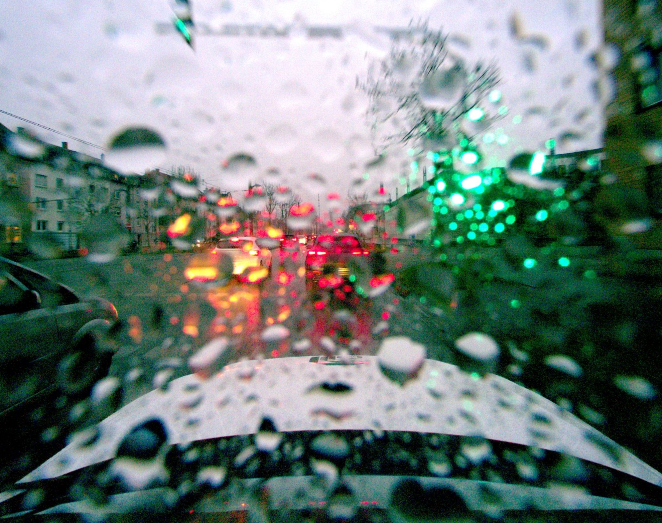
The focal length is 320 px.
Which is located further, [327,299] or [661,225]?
[661,225]

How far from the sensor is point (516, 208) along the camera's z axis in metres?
28.8

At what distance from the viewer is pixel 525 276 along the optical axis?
9020 mm

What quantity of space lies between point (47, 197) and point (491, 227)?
56.7 metres

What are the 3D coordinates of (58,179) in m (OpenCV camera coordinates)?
(-39.74, -11.83, 46.58)

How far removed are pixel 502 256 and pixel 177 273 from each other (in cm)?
1356

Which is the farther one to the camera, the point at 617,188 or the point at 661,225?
the point at 617,188

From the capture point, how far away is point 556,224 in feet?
94.5

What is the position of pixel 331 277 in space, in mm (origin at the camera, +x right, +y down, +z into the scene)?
(19, 378, 8346)

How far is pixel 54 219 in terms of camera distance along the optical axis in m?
46.1

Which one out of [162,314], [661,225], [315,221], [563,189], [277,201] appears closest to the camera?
[162,314]

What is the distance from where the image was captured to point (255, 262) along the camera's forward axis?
10580 millimetres

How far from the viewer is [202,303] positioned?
10.3 meters

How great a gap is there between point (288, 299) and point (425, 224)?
29733mm

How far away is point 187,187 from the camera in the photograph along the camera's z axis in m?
41.0

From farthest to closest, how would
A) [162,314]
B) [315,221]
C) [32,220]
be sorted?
1. [32,220]
2. [315,221]
3. [162,314]

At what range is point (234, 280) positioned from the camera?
1040 centimetres

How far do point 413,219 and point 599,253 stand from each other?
26.9 metres

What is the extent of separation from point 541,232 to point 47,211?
2392 inches

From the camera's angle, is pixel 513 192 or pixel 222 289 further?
pixel 513 192

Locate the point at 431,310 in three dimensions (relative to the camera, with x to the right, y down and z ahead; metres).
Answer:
(1.98, 0.94, 6.46)

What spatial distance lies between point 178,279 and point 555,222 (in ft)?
103

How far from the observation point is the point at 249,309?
1052 centimetres
